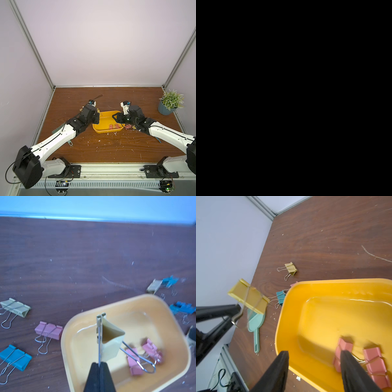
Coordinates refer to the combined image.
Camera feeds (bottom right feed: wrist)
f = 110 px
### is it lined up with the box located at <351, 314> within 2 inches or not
no

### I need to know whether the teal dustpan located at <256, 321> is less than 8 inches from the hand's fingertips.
no

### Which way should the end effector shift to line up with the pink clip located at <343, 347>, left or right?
right

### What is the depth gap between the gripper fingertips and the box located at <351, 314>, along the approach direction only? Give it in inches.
4.9 inches

